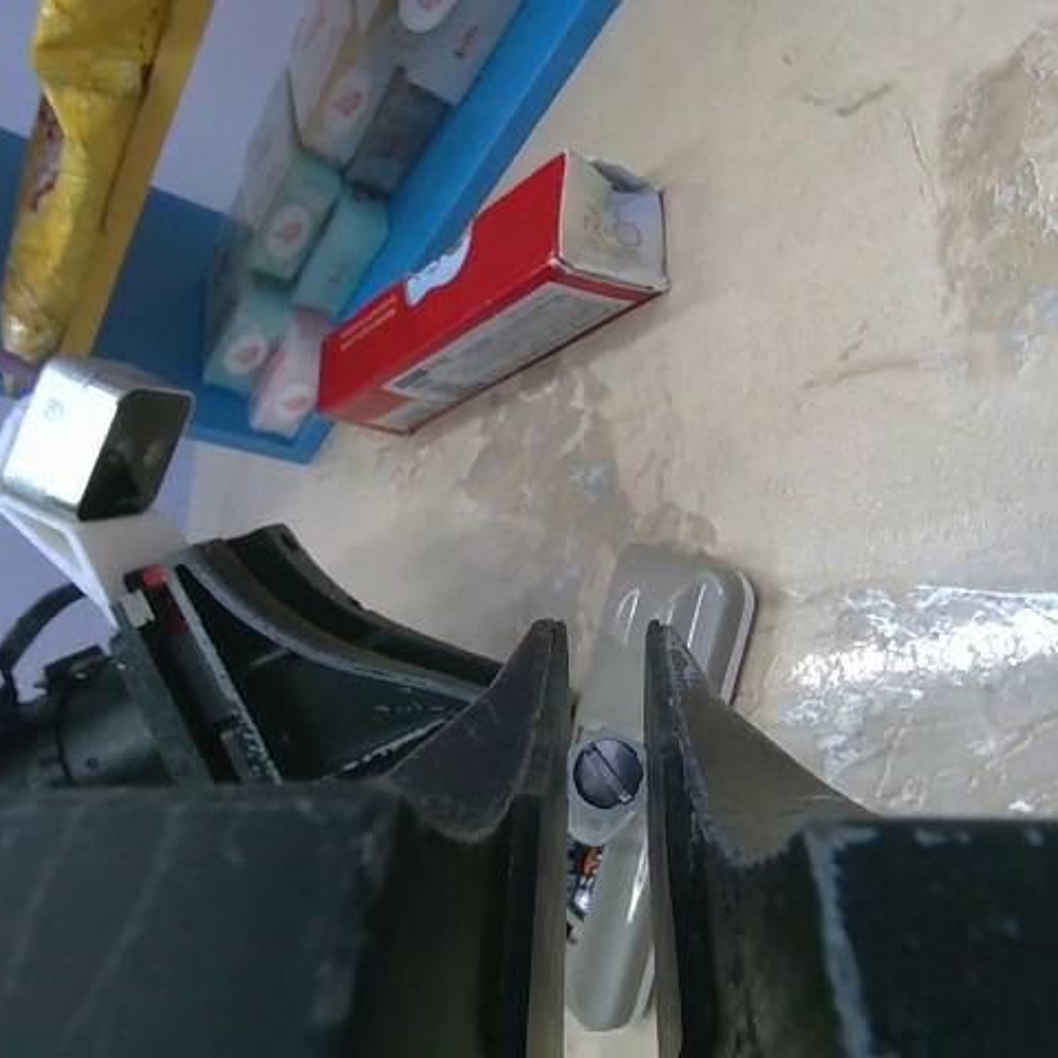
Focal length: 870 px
Tell me the width of the red box in the real world. (in mm)
~50 mm
